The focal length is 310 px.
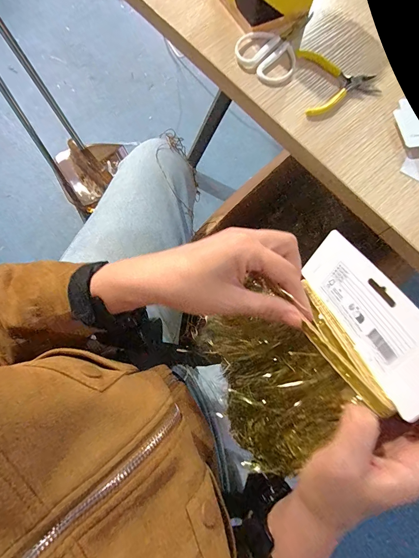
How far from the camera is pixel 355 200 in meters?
0.37

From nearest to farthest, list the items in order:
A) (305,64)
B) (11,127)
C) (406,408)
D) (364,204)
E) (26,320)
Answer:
(406,408), (26,320), (364,204), (305,64), (11,127)

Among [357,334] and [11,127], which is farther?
[11,127]

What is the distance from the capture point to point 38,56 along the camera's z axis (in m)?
1.26

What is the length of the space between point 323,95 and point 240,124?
890 millimetres

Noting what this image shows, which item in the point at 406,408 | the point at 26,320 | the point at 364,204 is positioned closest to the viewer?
the point at 406,408

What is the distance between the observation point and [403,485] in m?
0.20

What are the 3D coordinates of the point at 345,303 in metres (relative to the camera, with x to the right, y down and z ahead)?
(0.119, 0.022, 0.269)

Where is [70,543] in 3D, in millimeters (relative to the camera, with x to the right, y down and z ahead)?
(-81, 155, 179)

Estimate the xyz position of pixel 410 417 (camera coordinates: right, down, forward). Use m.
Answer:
(0.129, 0.089, 0.197)

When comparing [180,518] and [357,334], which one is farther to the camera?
[357,334]

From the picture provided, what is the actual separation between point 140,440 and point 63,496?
0.05 metres

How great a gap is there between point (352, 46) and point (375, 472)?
0.51 m

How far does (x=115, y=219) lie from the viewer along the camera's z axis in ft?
1.67

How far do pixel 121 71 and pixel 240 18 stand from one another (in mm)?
1109

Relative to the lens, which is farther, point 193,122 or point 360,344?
point 193,122

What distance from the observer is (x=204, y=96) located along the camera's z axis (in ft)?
4.12

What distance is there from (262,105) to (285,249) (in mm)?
225

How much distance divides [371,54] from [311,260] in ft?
1.10

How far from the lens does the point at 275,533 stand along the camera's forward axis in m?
0.25

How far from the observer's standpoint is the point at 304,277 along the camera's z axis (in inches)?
12.38

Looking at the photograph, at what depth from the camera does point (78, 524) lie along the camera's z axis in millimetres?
184

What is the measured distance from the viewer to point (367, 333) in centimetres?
24.4
